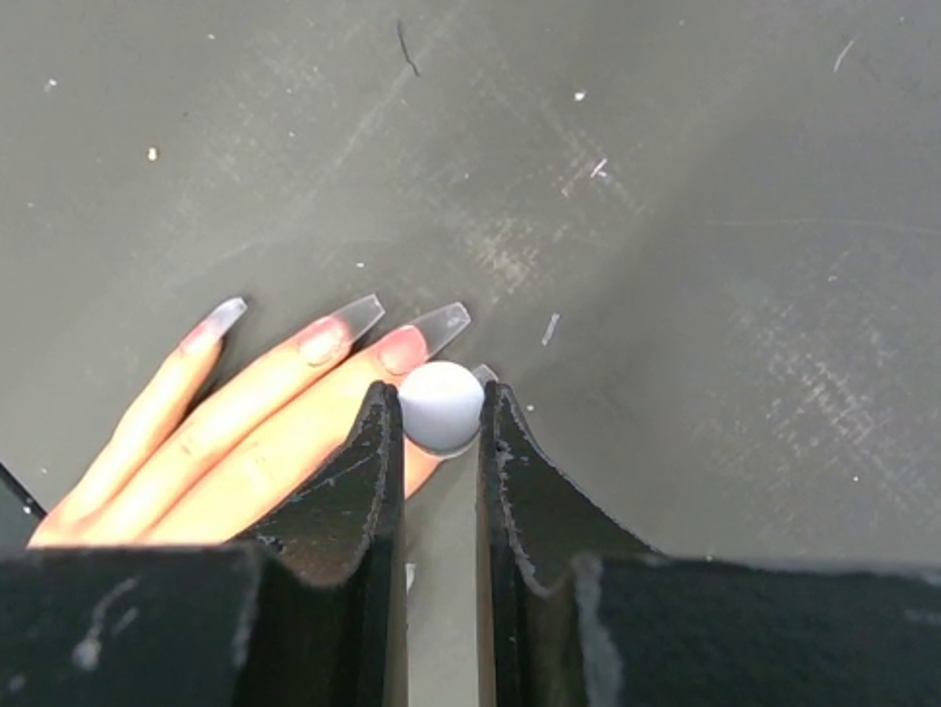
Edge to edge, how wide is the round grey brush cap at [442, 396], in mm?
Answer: 13 mm
